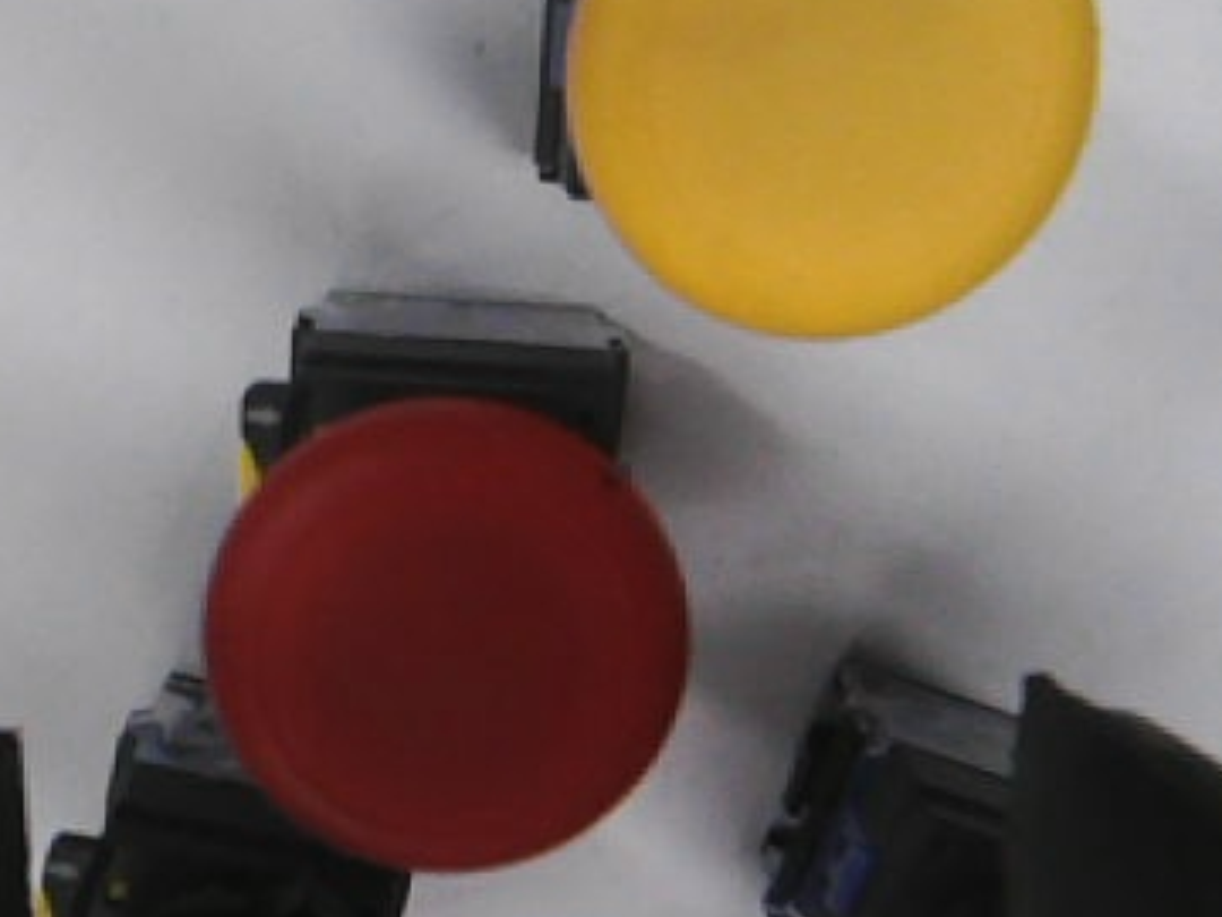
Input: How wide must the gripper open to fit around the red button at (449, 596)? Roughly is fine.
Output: 4 centimetres
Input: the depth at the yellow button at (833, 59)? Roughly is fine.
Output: 12 centimetres
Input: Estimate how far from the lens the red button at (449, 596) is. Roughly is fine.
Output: 13 centimetres
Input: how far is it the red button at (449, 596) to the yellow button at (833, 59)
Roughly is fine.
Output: 5 centimetres
